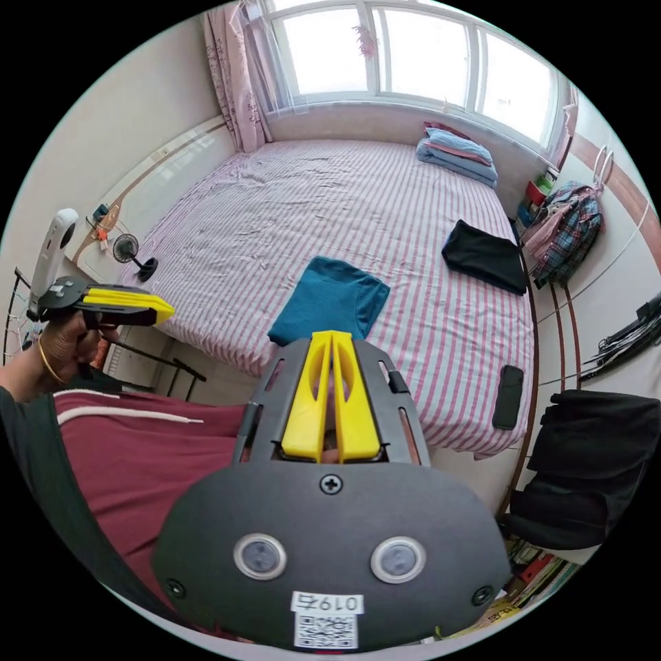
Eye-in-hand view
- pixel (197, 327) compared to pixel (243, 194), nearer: pixel (197, 327)
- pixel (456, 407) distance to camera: 0.418 m
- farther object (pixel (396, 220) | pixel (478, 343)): pixel (396, 220)
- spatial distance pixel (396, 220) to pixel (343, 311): 0.488 m
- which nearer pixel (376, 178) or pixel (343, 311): pixel (343, 311)
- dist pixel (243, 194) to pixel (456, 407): 1.431 m
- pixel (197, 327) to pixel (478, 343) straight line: 0.926 m
